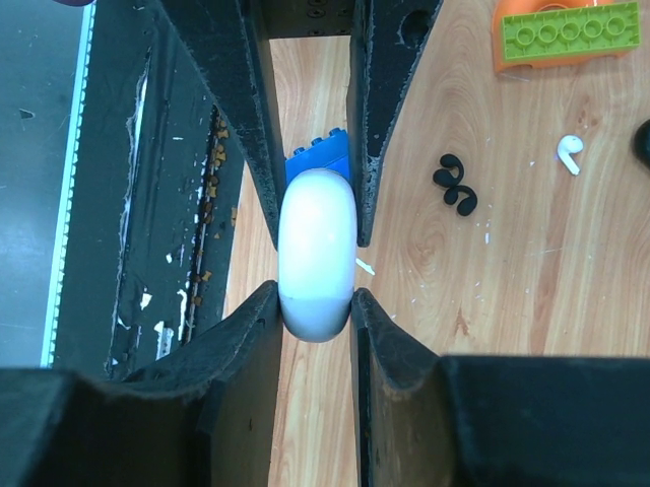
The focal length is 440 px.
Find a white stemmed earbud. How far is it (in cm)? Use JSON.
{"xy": [570, 146], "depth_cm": 33.9}
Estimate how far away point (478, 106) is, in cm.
35.5
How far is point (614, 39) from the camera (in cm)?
31.9
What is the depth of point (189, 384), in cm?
7.0
